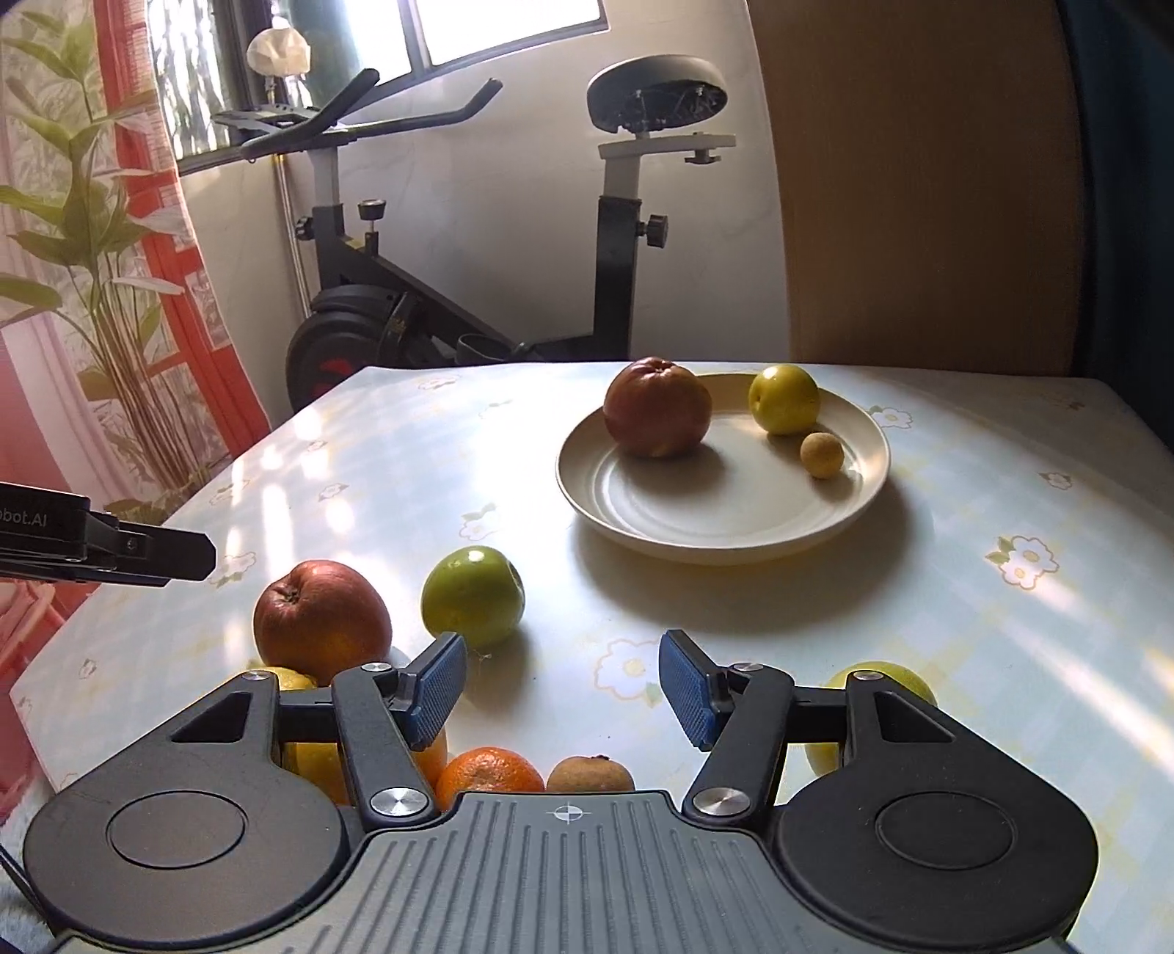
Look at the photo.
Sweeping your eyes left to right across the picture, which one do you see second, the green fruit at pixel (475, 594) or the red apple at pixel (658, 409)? the red apple
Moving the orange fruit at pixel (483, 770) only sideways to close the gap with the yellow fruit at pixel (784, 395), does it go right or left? right
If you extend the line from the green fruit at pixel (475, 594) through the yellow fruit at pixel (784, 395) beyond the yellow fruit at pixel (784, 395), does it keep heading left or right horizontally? right
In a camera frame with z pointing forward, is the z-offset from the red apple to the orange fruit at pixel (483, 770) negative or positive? negative
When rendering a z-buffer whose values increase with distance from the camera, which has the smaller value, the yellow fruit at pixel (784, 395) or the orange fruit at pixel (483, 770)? the orange fruit
